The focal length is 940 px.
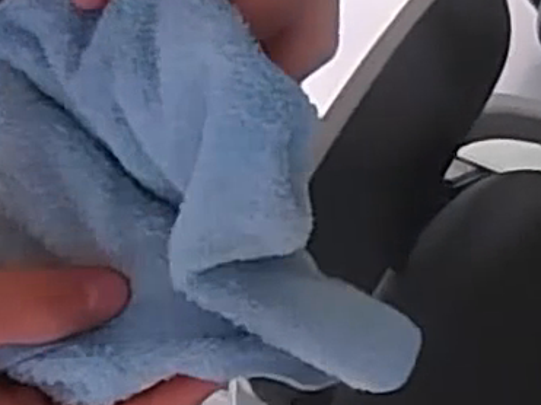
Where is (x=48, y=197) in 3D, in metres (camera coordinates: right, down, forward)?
(-0.068, -0.002, 0.289)

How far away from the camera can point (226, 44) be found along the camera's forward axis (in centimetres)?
24.1

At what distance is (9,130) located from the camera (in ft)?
0.943

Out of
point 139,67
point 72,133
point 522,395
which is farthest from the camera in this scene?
point 522,395

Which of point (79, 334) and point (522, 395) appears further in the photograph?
point (522, 395)

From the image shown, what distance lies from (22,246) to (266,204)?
0.087m

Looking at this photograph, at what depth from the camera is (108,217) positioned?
11.45 inches

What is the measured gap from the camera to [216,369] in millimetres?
280

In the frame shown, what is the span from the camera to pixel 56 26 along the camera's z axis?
0.282 metres

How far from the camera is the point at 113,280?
0.289m

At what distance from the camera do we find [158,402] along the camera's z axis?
0.917ft

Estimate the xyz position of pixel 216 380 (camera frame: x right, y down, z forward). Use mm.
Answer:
(-16, 52, 281)

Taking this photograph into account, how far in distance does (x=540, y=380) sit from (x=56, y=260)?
15.92 inches

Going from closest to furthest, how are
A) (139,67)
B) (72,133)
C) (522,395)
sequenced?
(139,67) → (72,133) → (522,395)

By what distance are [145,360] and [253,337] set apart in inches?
1.31

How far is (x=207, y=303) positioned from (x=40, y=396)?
0.063m

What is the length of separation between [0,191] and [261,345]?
9.2 cm

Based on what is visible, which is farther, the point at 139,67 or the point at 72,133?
the point at 72,133

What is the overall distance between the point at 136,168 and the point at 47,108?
0.113 feet

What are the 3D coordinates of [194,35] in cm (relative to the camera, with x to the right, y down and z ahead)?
(-2.0, -4.4, 24.9)

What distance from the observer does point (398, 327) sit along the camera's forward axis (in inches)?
11.98

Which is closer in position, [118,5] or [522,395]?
[118,5]

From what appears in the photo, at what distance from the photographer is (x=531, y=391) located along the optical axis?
0.606 m
